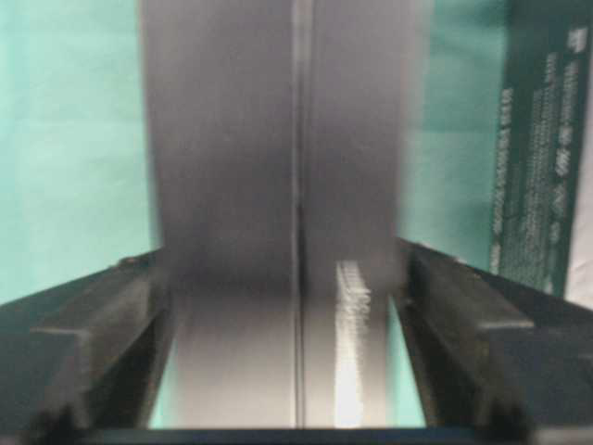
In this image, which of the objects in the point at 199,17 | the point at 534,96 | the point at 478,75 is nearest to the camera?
the point at 199,17

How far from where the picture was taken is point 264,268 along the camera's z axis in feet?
0.375

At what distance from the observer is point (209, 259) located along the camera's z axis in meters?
0.114

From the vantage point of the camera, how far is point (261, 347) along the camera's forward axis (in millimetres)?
118

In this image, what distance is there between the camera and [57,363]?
0.084m

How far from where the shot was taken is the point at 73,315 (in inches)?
3.84

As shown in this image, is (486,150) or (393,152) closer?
(393,152)

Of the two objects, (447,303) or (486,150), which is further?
(486,150)

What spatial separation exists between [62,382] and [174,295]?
0.112 feet

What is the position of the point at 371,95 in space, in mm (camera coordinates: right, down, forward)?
(14, -24, 105)

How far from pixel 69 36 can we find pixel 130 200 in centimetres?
6.5

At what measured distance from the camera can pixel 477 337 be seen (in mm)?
96

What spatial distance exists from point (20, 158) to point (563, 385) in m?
0.223

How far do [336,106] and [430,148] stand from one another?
0.122 metres

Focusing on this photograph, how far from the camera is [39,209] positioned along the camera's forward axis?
0.249 m

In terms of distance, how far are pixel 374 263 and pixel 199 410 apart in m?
0.046

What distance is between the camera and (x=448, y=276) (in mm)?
116

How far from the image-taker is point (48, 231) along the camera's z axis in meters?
0.252

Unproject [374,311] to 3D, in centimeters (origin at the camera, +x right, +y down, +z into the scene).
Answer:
(1.6, 1.5, 11.6)

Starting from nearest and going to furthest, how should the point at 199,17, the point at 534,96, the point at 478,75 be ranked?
the point at 199,17 → the point at 534,96 → the point at 478,75

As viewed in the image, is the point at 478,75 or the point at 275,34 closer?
the point at 275,34

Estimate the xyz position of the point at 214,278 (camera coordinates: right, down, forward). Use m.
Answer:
(-0.015, 0.009, 0.115)
